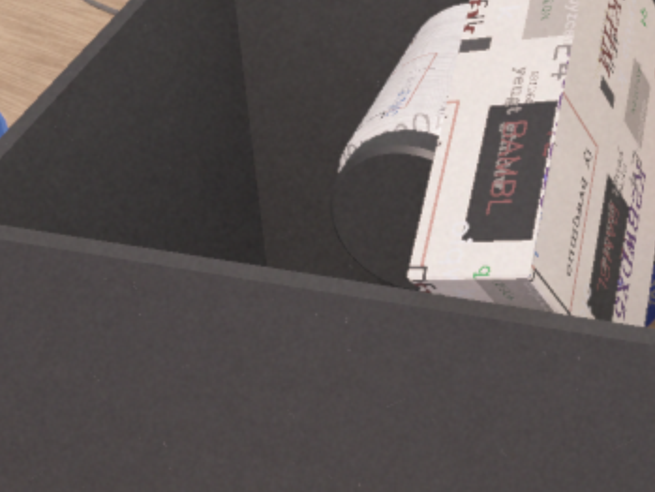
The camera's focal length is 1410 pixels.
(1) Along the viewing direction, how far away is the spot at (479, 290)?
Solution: Depth: 41.6 cm.
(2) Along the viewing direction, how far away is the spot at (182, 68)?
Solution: Depth: 63.8 cm.
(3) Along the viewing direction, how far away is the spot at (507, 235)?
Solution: Depth: 41.1 cm.
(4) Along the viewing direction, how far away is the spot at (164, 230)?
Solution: Depth: 64.4 cm.
